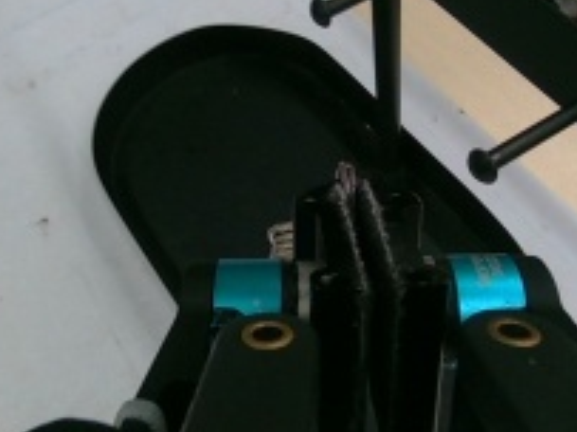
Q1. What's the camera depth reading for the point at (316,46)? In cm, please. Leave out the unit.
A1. 37.5

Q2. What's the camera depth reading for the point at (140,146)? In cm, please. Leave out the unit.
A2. 38.0

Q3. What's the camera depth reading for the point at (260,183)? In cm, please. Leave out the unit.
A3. 36.0

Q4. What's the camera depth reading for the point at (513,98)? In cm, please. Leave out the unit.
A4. 37.8

